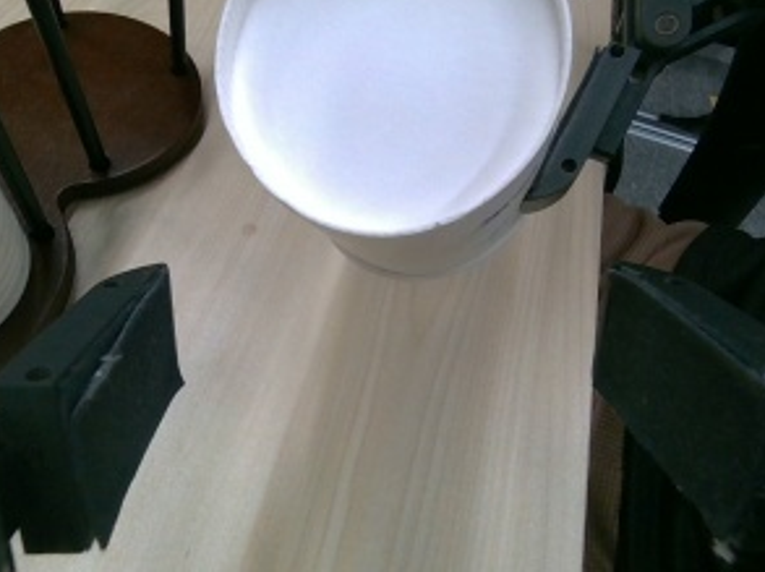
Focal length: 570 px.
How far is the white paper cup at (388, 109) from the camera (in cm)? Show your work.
Physical span ~ 5.0 cm
Endpoints: (223, 109), (560, 109)
Apparent span = 560 - 223 = 337 px
Distance = focal length * physical span / apparent span = 570 * 5.0 / 337 = 8.5 cm
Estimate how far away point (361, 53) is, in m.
0.086
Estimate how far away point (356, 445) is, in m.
0.198
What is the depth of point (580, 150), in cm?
12.5
